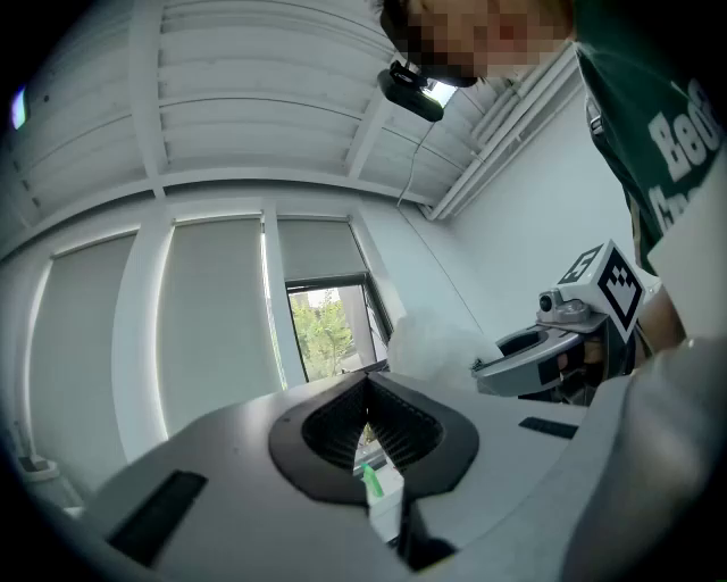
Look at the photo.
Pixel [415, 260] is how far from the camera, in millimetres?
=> Close to 1519mm.
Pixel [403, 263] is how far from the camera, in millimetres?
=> Close to 1440mm.
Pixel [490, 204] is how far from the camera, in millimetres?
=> Close to 1764mm.
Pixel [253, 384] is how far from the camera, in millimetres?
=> Close to 773mm.
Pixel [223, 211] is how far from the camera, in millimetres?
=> Close to 1088mm.
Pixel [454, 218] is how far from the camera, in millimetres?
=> Close to 2193mm.
